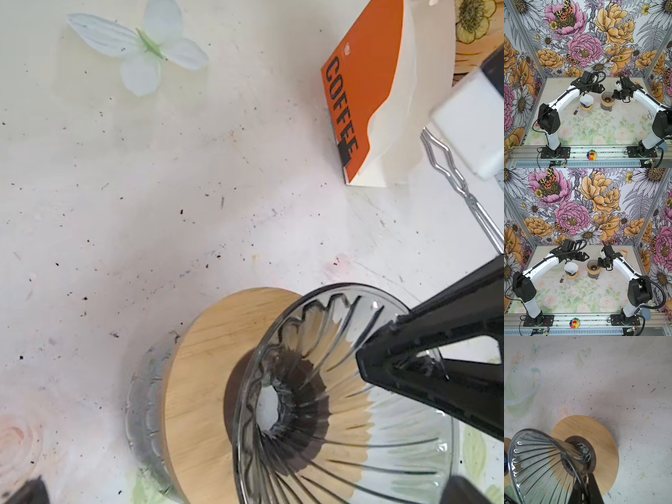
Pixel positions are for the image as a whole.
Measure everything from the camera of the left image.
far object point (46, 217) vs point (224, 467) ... point (46, 217)
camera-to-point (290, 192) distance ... 415 mm
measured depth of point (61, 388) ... 289 mm
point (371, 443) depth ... 222 mm
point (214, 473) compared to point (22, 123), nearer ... point (214, 473)
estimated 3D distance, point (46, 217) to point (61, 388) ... 109 mm
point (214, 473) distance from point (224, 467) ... 6 mm
